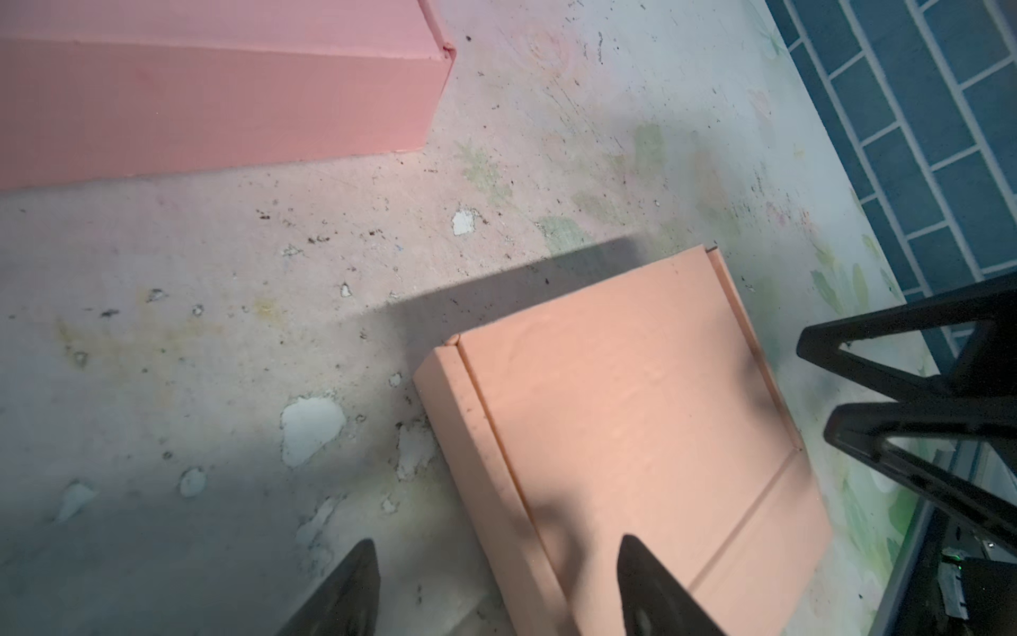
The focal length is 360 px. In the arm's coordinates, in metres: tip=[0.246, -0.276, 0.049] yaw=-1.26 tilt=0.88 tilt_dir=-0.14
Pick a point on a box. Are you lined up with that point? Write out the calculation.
Box: at (146, 87)
Spot straight below the gripper: (439, 531)
Offset right in the image ≈ -0.094 m
Offset up in the image ≈ 0.108 m
Image right, in the arm's axes = (cos(yaw), sin(yaw)) = (cos(-1.26), sin(-1.26)) = (0.306, -0.952)
Image up, in the arm's axes = (-sin(yaw), cos(yaw)) = (0.952, 0.306)
Move = offset right × image right + offset up × image up = -0.094 × (0.306, -0.952) + 0.108 × (0.952, 0.306) = (0.074, 0.123) m
Target = tip + move = (0.246, -0.276) + (0.074, 0.123) = (0.320, -0.153) m
Distance to move = √(0.074² + 0.123²) = 0.144 m
Lined up (within 0.02 m)? 0.144 ≥ 0.02, so no
